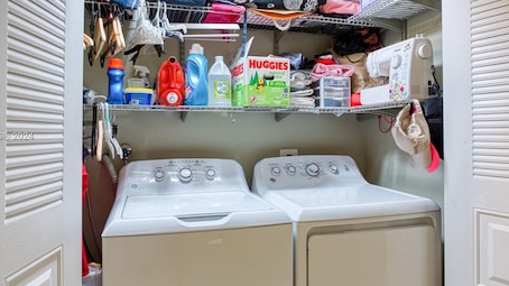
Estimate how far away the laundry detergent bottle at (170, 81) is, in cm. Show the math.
Endpoints: (171, 55), (169, 106)
True size ≈ 28.6 cm
Size in the image = sqrt((171 - 169)^2 + (106 - 55)^2) = 51 px
Focal length ≈ 310 px
Depth = focal length * true size / size in the image = 310 * 28.6 / 51 = 173.8 cm
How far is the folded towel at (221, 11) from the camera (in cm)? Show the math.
Endpoints: (205, 13), (244, 15)
True size ≈ 22.0 cm
Size in the image = sqrt((244 - 205)^2 + (15 - 13)^2) = 39 px
Depth = focal length * true size / size in the image = 310 * 22.0 / 39 = 174.9 cm
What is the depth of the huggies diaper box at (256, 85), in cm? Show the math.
Endpoints: (231, 81), (290, 81)
True size ≈ 32.6 cm
Size in the image = 290 - 231 = 59 px
Depth = focal length * true size / size in the image = 310 * 32.6 / 59 = 171.3 cm
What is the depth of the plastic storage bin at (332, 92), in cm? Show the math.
Endpoints: (318, 92), (351, 92)
True size ≈ 20.9 cm
Size in the image = 351 - 318 = 33 px
Depth = focal length * true size / size in the image = 310 * 20.9 / 33 = 196.3 cm
